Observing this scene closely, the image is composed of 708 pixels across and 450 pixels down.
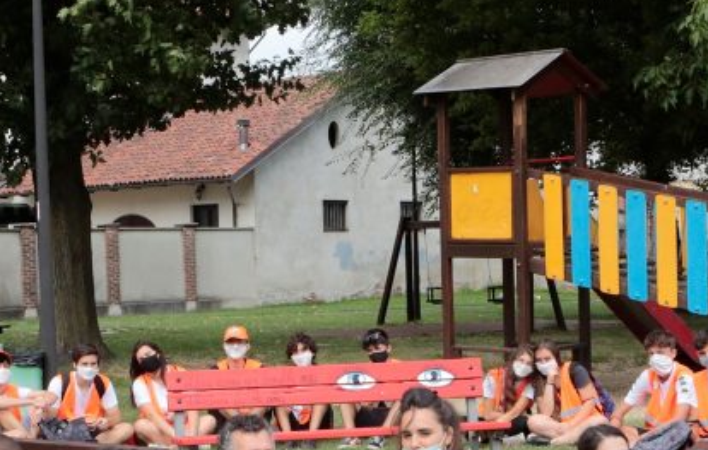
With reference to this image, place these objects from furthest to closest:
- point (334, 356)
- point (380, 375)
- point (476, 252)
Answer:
1. point (334, 356)
2. point (476, 252)
3. point (380, 375)

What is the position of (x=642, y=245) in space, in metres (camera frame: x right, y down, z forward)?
(2.89, 0.20, 16.29)

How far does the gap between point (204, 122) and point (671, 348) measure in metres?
33.2

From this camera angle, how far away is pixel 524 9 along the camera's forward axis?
22205mm

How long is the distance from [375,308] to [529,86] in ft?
58.1

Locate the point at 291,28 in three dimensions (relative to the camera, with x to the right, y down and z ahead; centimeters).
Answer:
(-74, -234, 1914)

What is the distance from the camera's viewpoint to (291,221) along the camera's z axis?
41.5m

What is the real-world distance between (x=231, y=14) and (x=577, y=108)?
13.5ft

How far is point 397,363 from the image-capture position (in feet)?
36.0

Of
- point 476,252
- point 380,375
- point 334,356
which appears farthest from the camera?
point 334,356

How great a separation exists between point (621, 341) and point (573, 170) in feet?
23.0

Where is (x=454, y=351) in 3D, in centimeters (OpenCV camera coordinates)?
(110, 139, 1787)

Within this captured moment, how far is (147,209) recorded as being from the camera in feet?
142

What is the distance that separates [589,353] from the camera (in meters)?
18.6

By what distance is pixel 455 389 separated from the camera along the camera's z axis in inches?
427

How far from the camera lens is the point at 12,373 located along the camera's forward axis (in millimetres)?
12445

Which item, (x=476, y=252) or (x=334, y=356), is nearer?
(x=476, y=252)

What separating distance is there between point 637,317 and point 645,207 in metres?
1.92

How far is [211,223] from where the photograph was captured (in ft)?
136

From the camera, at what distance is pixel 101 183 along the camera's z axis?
43.1 metres

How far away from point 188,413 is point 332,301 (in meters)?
29.7

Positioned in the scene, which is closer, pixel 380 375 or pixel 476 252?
pixel 380 375
